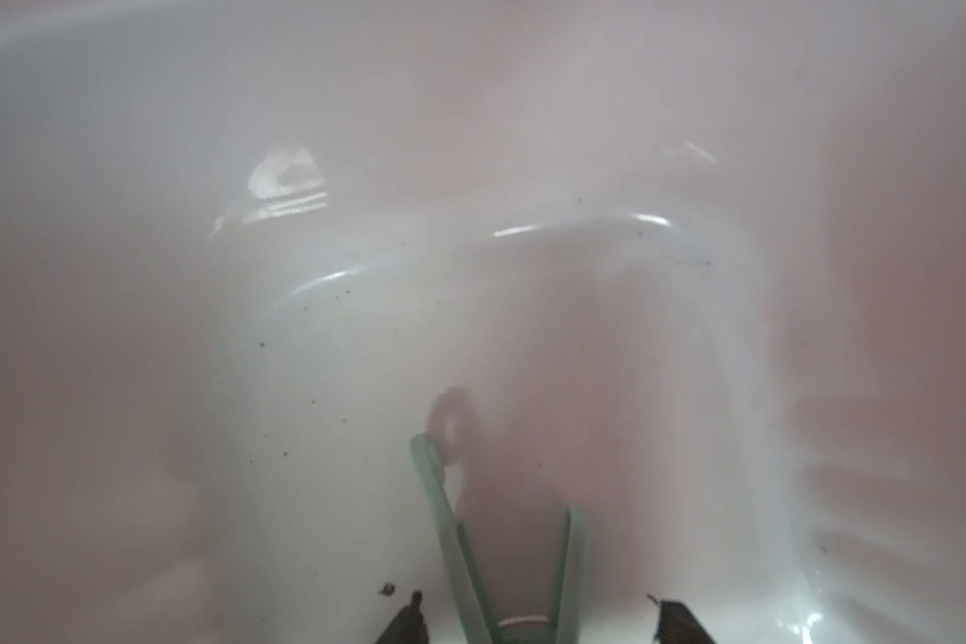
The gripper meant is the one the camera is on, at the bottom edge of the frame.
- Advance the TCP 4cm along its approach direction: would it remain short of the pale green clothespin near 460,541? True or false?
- false
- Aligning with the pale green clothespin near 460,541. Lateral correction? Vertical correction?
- left 2cm; up 1cm
